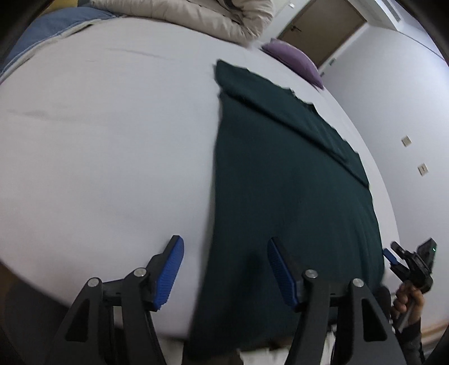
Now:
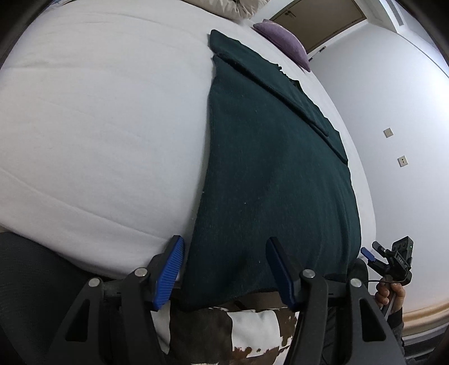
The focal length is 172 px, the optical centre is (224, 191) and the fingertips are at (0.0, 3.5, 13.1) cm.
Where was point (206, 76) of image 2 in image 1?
[212, 118]
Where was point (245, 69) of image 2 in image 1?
[254, 104]
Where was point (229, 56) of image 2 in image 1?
[237, 91]
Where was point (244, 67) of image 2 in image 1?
[253, 102]
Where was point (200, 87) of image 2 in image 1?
[206, 133]
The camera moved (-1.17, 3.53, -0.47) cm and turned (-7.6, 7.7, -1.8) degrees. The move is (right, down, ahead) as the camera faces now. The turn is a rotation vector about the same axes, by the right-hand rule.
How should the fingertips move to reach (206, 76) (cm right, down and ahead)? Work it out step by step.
Match in image 1: (212, 118)
Lens distortion: too large to triangulate
Estimated depth ≈ 16.5 cm
Right of the camera ≈ -2.1 cm
Down from the camera ≈ -13.3 cm
Offset = (right, down, depth) − fingertips = (-2.1, -13.3, 16.5) − (0.0, 3.5, 13.1) = (-2.1, -16.8, 3.4) cm
Would the fingertips close on that exact spot? no
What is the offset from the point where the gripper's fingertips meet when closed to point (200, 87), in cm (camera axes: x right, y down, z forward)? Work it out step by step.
Match in image 1: (206, 133)
Lens distortion: too large to triangulate
Estimated depth ≈ 15.2 cm
Right of the camera ≈ -2.4 cm
Down from the camera ≈ -10.7 cm
Offset = (right, down, depth) − fingertips = (-2.4, -10.7, 15.2) − (0.0, 3.5, 13.1) = (-2.4, -14.2, 2.1) cm
Would the fingertips close on that exact spot? no
